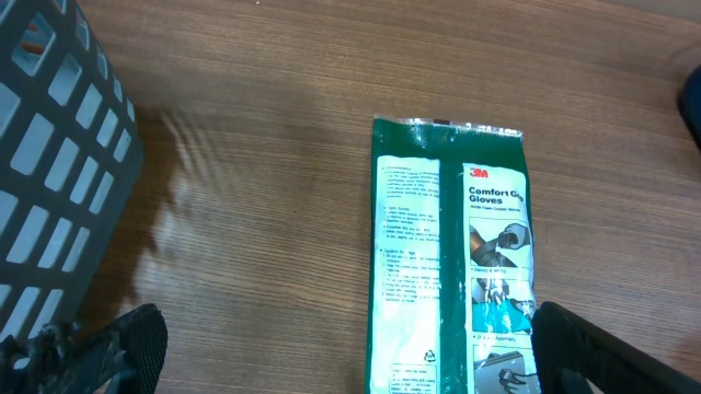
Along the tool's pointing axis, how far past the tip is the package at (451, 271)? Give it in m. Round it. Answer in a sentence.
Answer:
For the fingertips to be even with the package at (451, 271), the arm must advance 0.14 m.
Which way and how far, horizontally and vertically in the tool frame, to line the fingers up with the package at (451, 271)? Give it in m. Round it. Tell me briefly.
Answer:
Shift 0.08 m right and 0.09 m down.
